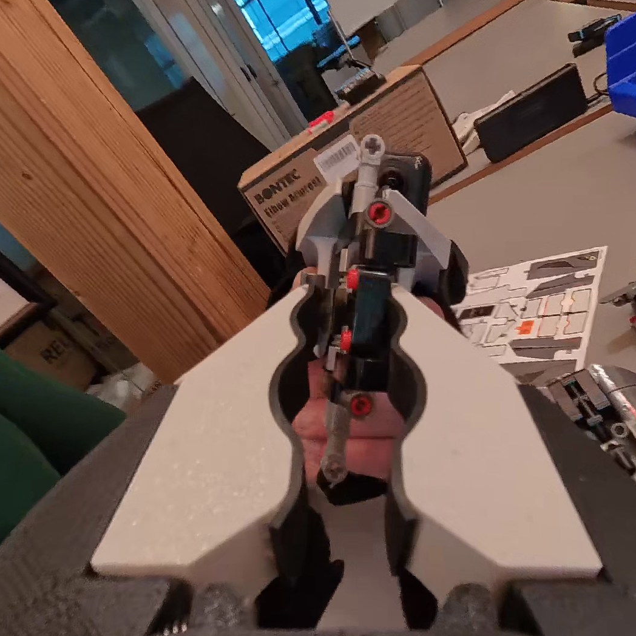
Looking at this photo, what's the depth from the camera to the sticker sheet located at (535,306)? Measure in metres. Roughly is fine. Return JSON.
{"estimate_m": 0.38}
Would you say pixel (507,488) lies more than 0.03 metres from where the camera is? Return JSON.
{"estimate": true}
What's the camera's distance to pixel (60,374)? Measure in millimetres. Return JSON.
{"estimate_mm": 2855}
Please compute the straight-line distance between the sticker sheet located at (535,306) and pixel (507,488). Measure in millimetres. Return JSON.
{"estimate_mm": 345}
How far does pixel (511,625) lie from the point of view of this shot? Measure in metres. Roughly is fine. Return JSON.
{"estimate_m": 0.06}
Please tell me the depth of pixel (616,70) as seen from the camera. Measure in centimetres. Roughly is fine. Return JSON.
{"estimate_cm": 48}
